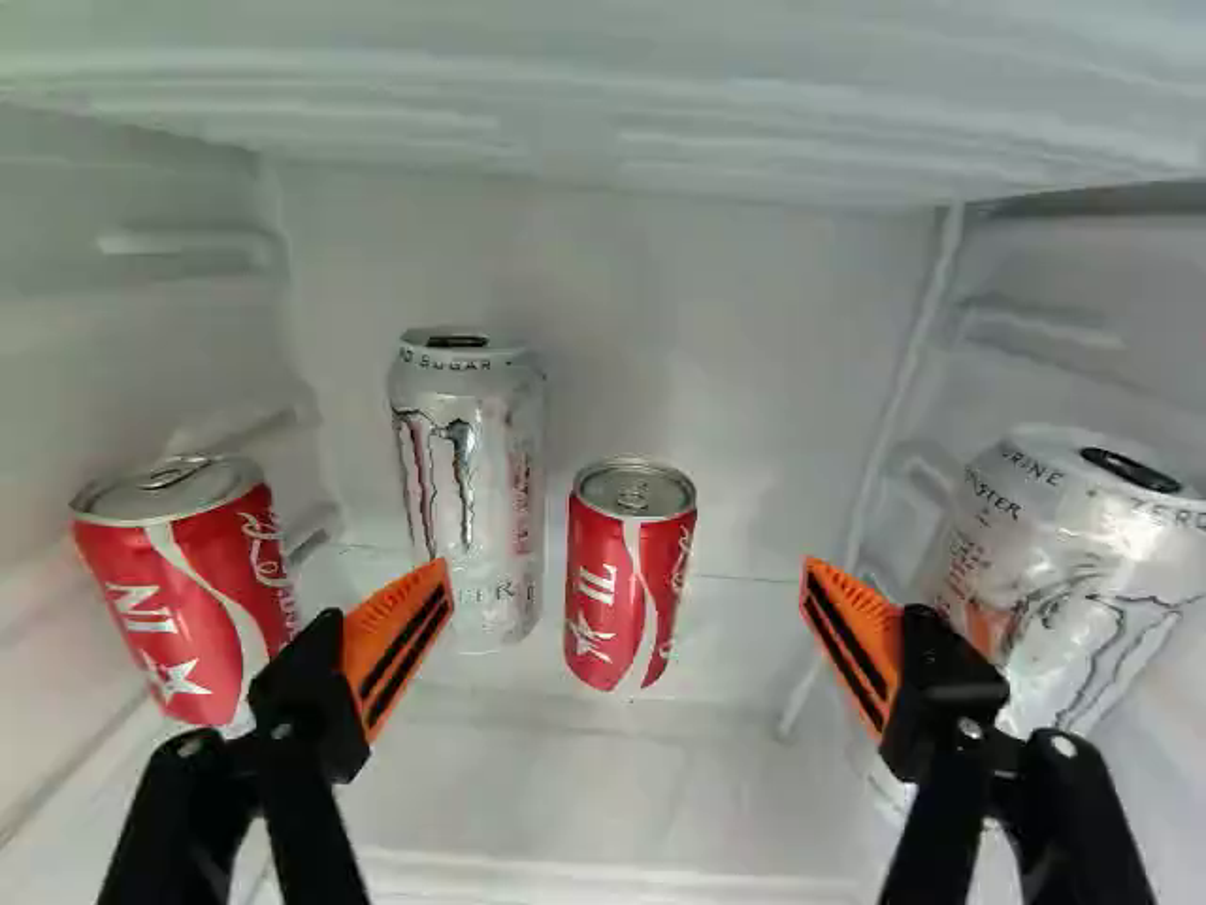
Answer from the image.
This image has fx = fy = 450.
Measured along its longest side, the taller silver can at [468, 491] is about 0.15 m.
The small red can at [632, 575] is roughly 0.05 m across.
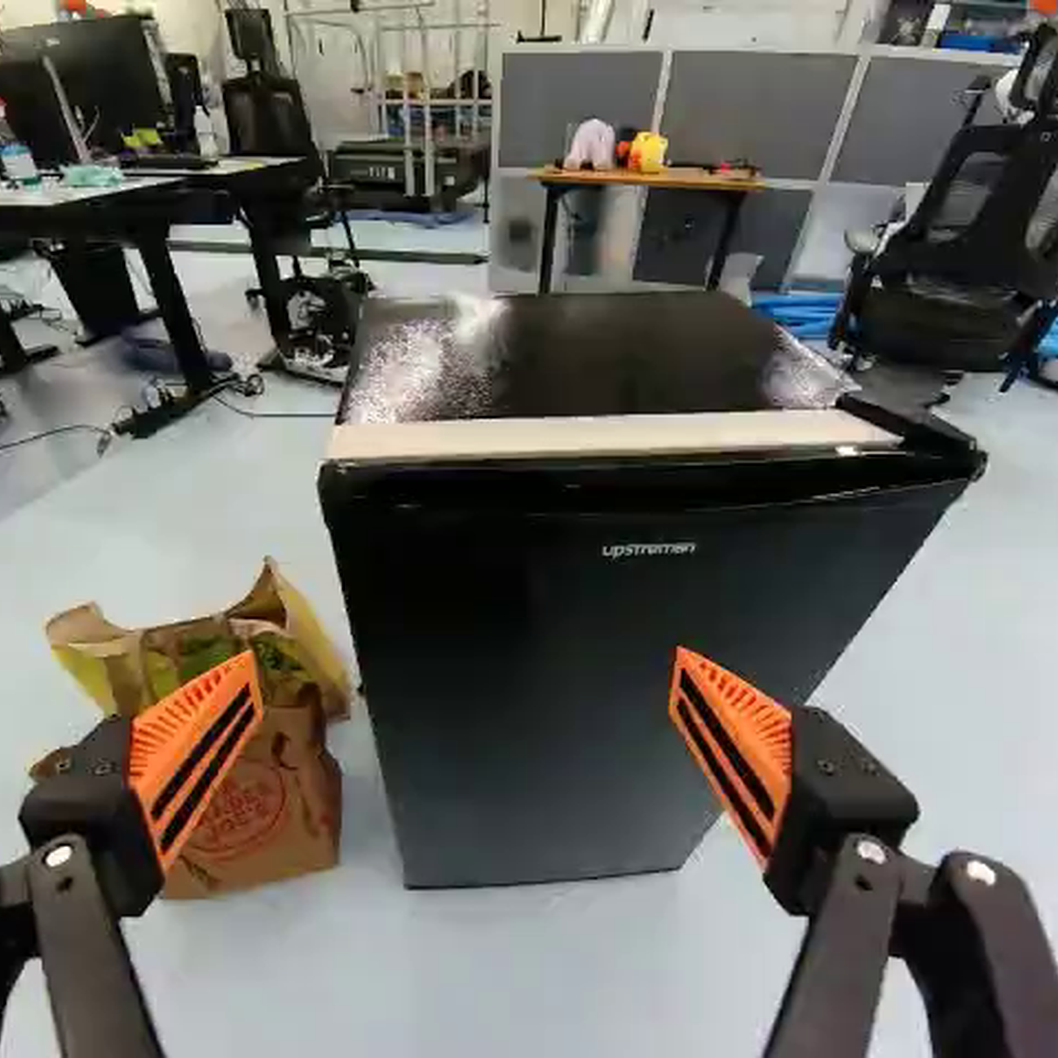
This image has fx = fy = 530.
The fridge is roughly 0.44 m across.
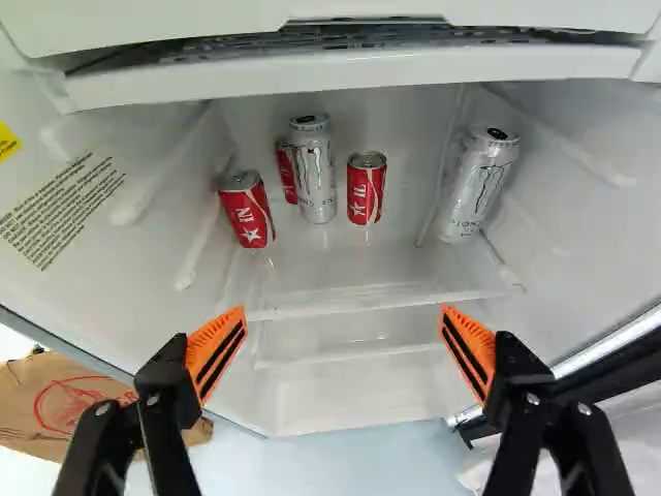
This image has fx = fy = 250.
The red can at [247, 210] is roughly 0.06 m across.
